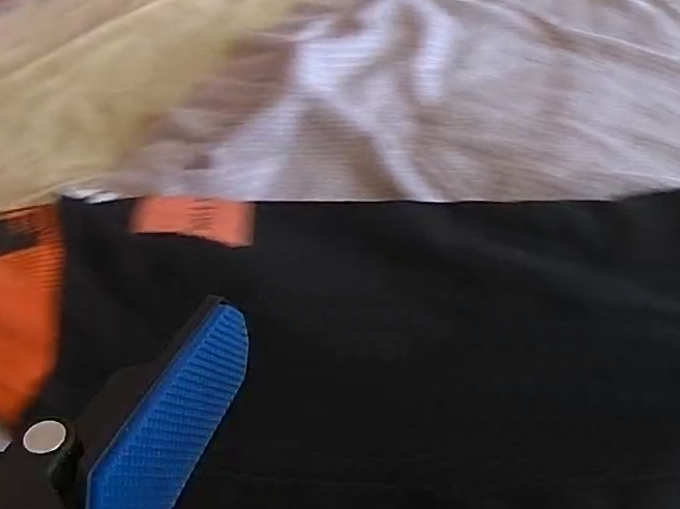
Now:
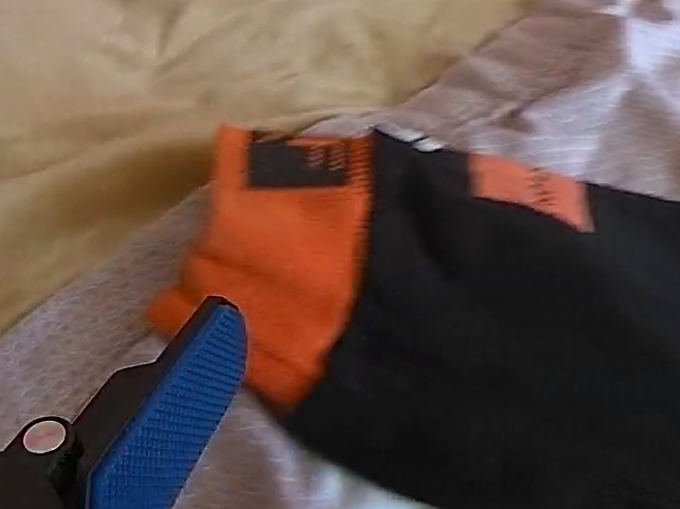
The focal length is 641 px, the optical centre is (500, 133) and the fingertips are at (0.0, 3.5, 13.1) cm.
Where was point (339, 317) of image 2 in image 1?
[44, 349]
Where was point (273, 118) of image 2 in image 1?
[24, 201]
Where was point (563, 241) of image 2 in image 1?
[216, 258]
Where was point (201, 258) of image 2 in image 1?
out of view
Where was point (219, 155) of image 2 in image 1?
out of view
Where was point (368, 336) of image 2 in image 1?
[68, 362]
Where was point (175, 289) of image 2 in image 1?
out of view
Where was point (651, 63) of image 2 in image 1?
[329, 77]
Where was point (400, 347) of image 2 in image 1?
[89, 367]
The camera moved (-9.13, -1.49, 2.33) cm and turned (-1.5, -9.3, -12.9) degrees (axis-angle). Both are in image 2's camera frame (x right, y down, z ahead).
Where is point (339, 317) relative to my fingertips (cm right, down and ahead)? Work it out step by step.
Match in image 1: (44, 349)
Lens distortion: too large to triangulate
Depth ≈ 16.6 cm
Right of the camera ≈ -4.4 cm
Down from the camera ≈ 5.0 cm
Offset = (right, down, depth) - fingertips = (-4.4, 5.0, 16.6) - (0.0, 3.5, 13.1) = (-4.4, 1.5, 3.5) cm
Between the fingers? no
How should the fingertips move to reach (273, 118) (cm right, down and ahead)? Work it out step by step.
Match in image 1: (24, 201)
Lens distortion: too large to triangulate
Depth ≈ 24.4 cm
Right of the camera ≈ -9.0 cm
Down from the camera ≈ -0.6 cm
Offset = (right, down, depth) - fingertips = (-9.0, -0.6, 24.4) - (0.0, 3.5, 13.1) = (-9.0, -4.1, 11.3) cm
Between the fingers? no
